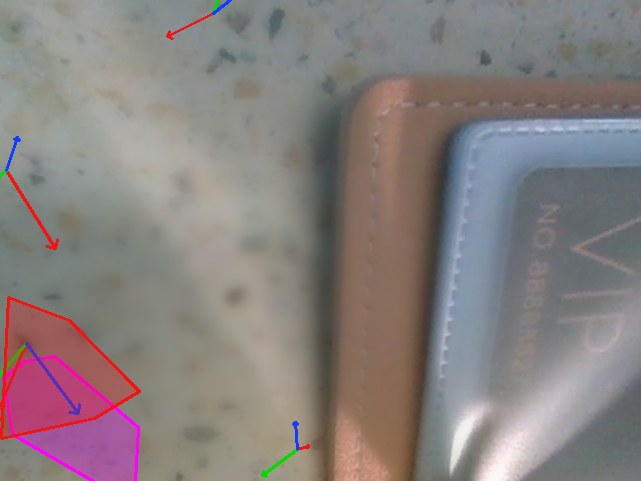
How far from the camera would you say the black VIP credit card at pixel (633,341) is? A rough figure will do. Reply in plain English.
Approximately 0.08 m.

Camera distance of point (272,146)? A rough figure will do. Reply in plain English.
It's about 0.07 m away.

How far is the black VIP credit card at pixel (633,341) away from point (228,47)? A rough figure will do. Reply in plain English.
I get 0.06 m.

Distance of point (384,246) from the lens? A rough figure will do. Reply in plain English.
I'd estimate 0.07 m.

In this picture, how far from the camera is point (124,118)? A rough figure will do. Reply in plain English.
Its depth is about 0.07 m.

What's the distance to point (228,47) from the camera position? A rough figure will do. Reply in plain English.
Looks like 0.07 m.

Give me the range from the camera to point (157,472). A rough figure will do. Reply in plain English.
The depth is 0.08 m.

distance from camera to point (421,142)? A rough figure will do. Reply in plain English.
0.07 m from the camera.

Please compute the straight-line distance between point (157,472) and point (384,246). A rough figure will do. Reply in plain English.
About 0.04 m apart.

